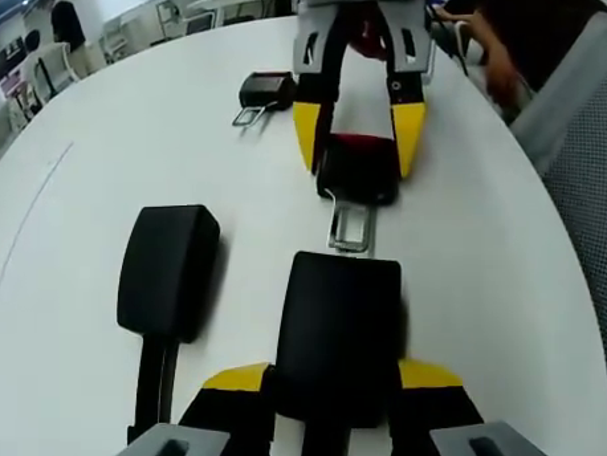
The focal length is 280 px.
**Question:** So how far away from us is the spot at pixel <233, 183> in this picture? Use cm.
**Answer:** Looks like 19.6 centimetres.

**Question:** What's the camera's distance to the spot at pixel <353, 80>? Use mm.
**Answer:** About 271 millimetres.

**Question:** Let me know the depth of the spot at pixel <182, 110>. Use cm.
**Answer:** It's 27.6 centimetres away.

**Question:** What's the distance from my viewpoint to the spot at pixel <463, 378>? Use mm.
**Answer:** 106 millimetres from the camera.

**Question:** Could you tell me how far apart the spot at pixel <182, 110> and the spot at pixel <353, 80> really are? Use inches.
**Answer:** ~7.6 inches

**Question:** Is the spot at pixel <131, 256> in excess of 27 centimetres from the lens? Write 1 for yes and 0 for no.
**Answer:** 0

